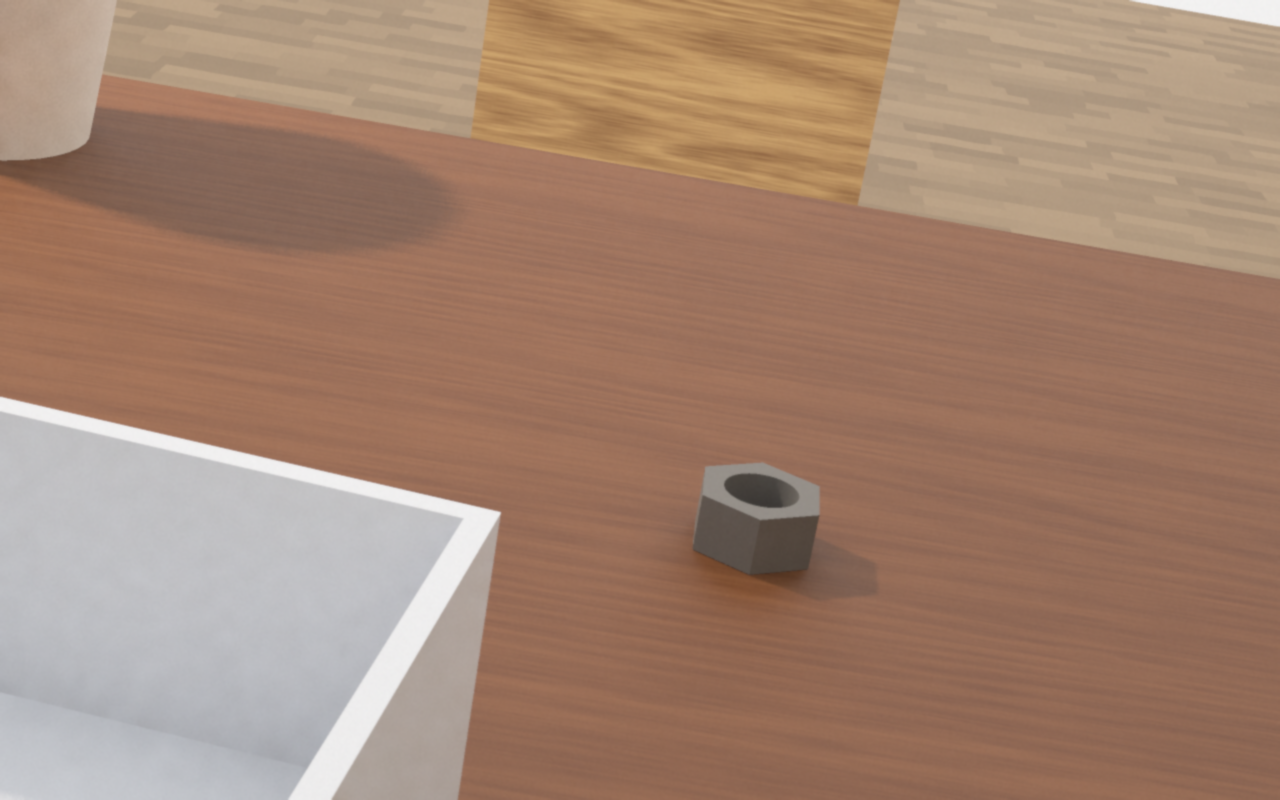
<question>what's the real distance the point at 1040,215 to the nut near 756,518
(in millimetres)</question>
<answer>3045 mm</answer>
<question>Judging from the image, how far is the point at 753,456 from the point at 105,741, in millimetres?</question>
<answer>203 mm</answer>
<question>How much distance lies between the point at 129,621 and the point at 393,756, point to point, in millimetres?</question>
<answer>81 mm</answer>
<question>Of the two, the point at 42,479 and the nut near 756,518, which one is farther back?</question>
<answer>The nut near 756,518</answer>
<question>Could you estimate how far the point at 103,171 is from the camera, in millimetres?</question>
<answer>665 mm</answer>
